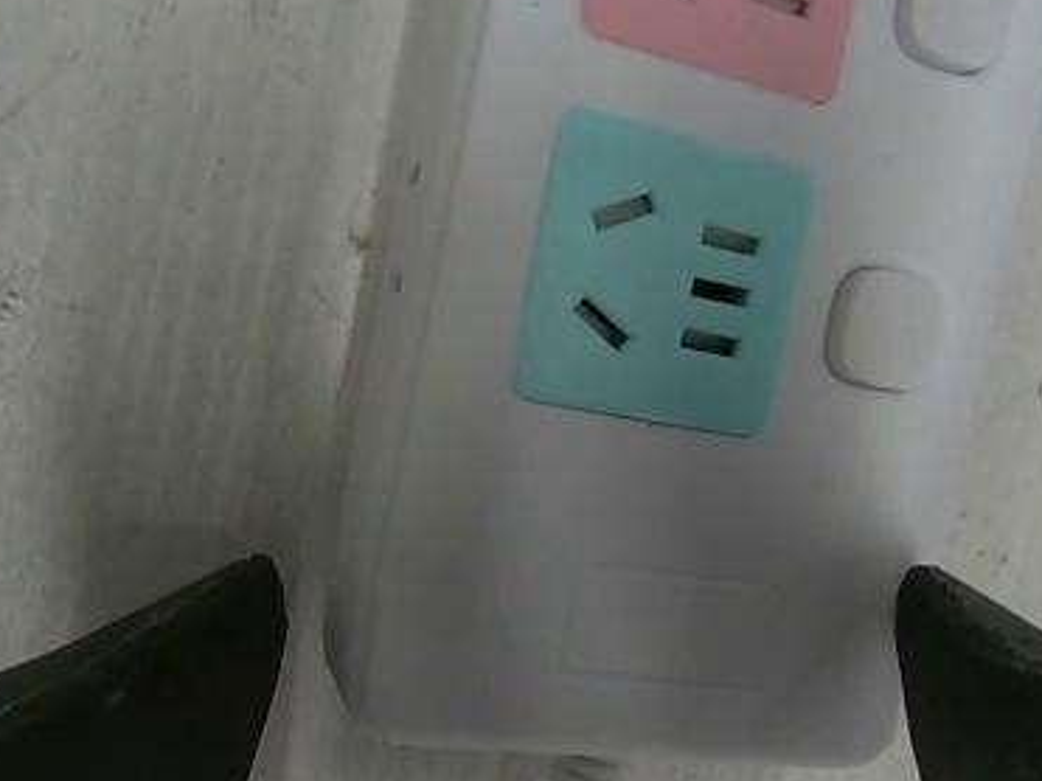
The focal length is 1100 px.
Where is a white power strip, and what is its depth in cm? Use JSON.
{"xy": [675, 321], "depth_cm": 13.1}
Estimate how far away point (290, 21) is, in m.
0.14
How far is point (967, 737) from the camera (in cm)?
11.8
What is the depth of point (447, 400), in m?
0.12
